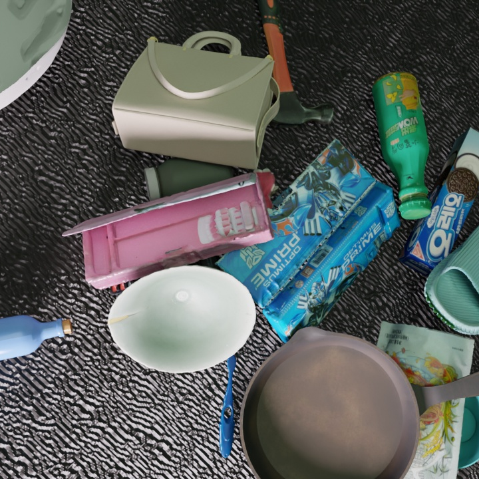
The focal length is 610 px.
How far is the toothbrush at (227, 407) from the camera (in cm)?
79.9
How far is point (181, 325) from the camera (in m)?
0.736
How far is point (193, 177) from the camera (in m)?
0.772
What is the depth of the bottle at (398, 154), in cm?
88.0
